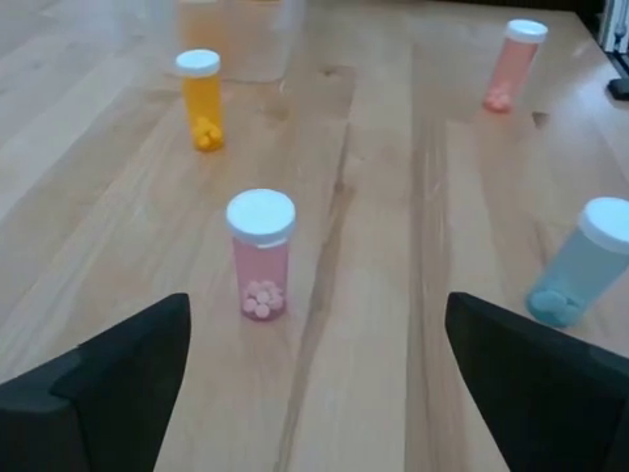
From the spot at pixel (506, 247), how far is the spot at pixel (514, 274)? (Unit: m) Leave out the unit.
0.019
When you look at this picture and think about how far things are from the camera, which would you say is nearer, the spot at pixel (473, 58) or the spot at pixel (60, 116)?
spot at pixel (60, 116)
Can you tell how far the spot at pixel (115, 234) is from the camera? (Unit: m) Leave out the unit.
0.231
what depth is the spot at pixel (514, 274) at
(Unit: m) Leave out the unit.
0.229
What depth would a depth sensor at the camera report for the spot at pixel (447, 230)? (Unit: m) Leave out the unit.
0.249
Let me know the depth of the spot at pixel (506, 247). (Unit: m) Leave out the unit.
0.242
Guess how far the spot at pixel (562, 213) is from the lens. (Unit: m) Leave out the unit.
0.265
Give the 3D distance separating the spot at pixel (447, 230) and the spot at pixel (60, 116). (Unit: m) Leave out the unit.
0.290
